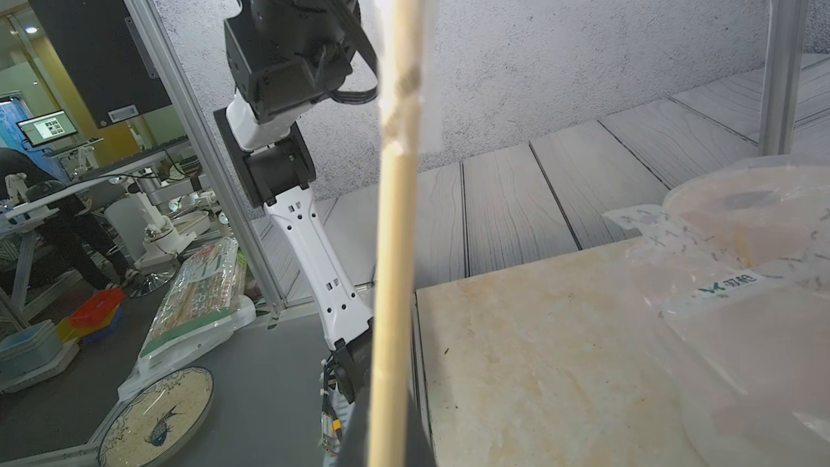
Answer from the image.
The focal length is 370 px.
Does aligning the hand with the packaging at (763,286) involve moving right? Yes.
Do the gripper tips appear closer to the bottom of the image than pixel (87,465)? No.
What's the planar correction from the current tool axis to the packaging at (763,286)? Right by 9.7 in and down by 2.9 in.
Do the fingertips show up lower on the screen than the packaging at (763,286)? Yes.
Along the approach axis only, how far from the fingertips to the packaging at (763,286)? ~5.0 in.
